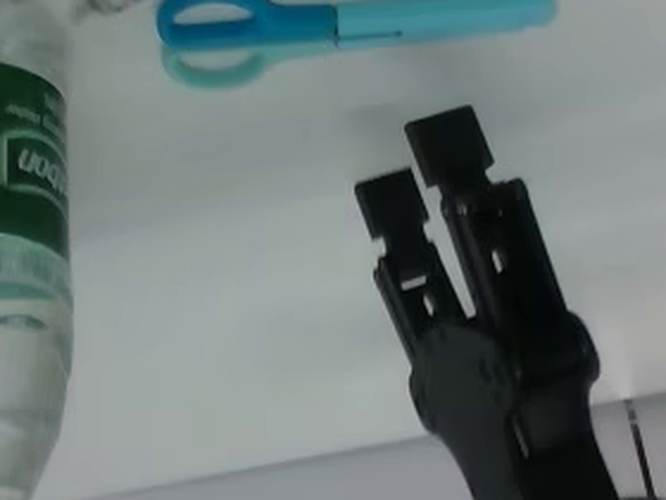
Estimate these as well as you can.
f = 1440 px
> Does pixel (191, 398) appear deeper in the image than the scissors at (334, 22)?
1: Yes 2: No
1
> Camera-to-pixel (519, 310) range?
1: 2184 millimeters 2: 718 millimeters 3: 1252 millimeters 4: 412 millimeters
4
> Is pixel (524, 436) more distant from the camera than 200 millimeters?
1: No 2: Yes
2
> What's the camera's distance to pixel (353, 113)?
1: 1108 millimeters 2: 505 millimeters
2
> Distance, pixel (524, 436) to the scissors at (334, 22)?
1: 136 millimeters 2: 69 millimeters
1
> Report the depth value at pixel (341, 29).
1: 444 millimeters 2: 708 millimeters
1
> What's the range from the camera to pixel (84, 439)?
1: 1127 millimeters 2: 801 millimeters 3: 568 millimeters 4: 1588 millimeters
2
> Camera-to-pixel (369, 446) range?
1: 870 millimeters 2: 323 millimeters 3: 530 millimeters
1
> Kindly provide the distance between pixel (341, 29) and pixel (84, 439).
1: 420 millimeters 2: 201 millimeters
1
